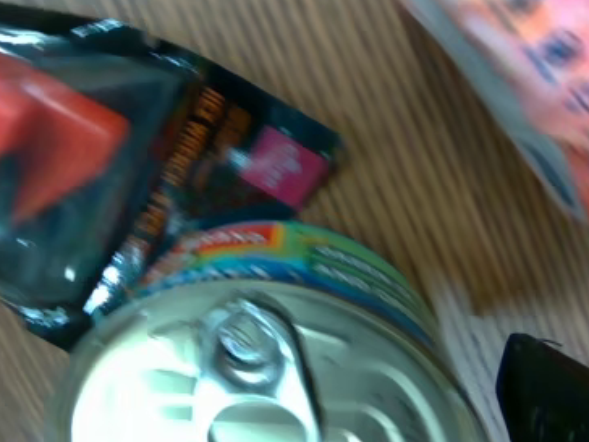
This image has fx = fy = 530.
Bucketing x into two bins where bin 0 is the right half, which does the packet @ x=33, y=140 fall in, column 0 or column 1? column 1
If the image were flipped top to bottom before planning, on which side, right or left, would the packet @ x=33, y=140 appear? left
